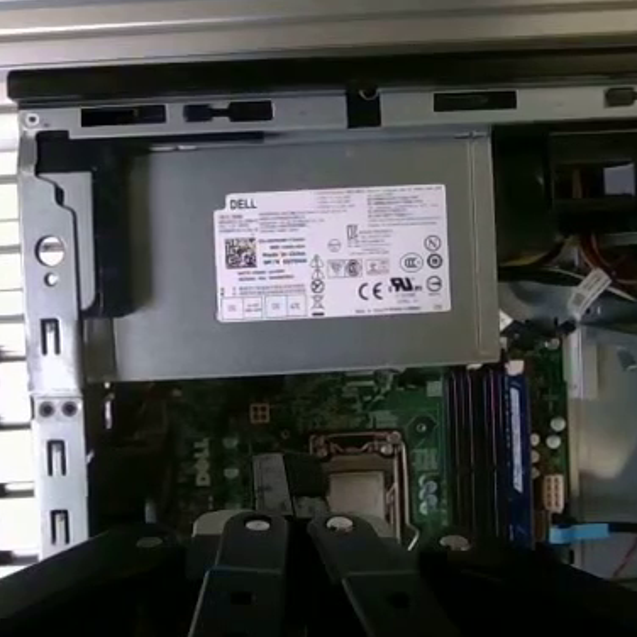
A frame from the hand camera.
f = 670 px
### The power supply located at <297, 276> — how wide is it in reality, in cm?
roughly 8 cm

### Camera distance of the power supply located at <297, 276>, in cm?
roughly 22 cm

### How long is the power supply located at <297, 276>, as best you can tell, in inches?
roughly 5 in

